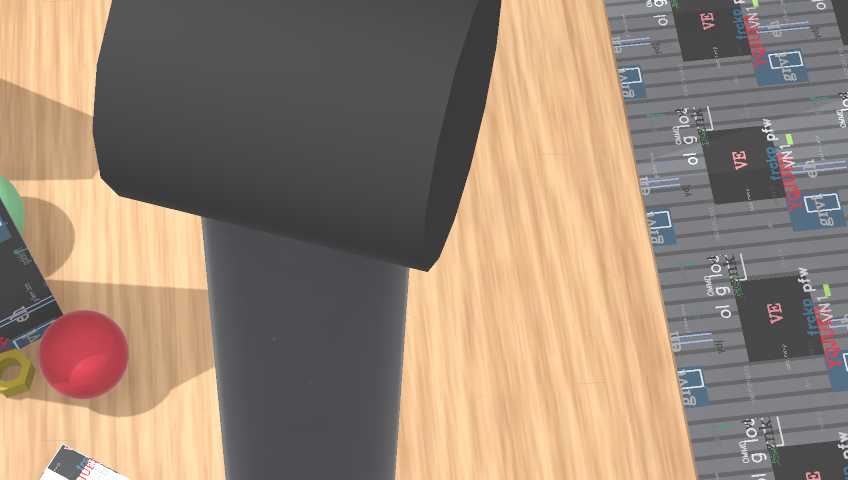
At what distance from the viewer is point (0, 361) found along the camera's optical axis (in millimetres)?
1009

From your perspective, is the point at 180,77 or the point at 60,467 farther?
the point at 60,467

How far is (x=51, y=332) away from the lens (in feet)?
3.206

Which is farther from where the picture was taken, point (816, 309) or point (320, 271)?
point (816, 309)

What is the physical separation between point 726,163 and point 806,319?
0.235 meters

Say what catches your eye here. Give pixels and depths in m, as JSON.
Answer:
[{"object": "nut", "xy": [22, 379], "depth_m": 1.003}]

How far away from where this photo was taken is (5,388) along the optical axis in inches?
39.40

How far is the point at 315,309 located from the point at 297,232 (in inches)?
2.01

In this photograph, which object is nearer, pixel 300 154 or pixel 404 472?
pixel 300 154

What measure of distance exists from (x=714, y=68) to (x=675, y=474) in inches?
46.96

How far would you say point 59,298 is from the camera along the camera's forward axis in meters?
1.044

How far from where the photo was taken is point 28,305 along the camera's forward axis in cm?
98.8

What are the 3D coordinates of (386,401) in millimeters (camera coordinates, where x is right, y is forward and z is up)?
(-14, 603, -62)

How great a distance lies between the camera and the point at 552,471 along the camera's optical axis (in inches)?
38.80

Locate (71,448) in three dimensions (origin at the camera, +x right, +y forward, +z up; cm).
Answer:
(-22.0, 97.4, -13.0)

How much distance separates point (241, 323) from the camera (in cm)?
54.8

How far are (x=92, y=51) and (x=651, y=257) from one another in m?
0.428

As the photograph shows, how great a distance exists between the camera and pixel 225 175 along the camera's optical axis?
1.535 feet
